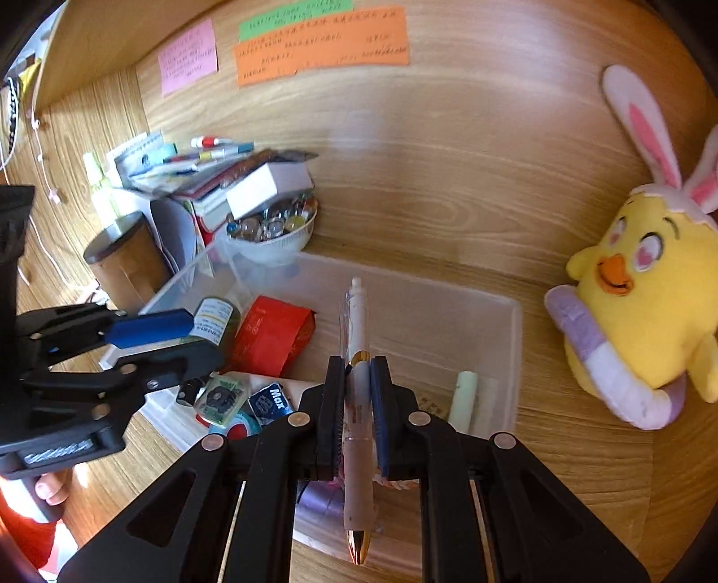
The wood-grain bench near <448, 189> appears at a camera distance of 9.9 inches.
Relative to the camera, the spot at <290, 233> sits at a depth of 10.7 inches.
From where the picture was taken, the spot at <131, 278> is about 7.9 inches away.
